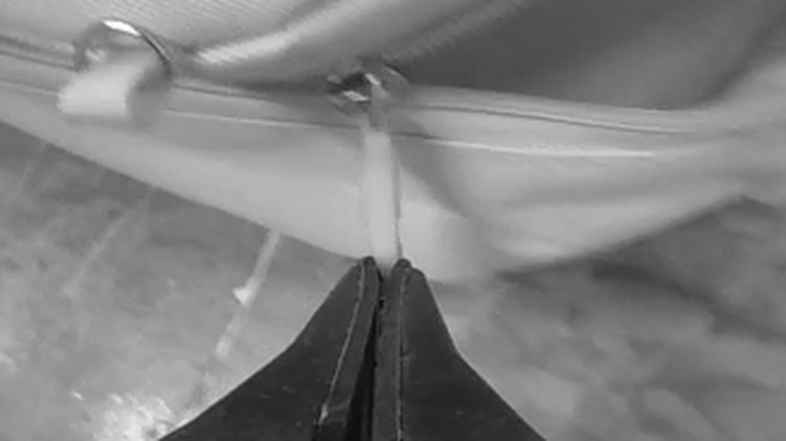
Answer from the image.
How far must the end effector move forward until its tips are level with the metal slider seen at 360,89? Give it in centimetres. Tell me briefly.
The metal slider seen at 360,89: 1.6 centimetres.
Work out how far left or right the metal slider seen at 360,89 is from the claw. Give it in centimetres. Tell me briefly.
Maybe 0.3 centimetres left.
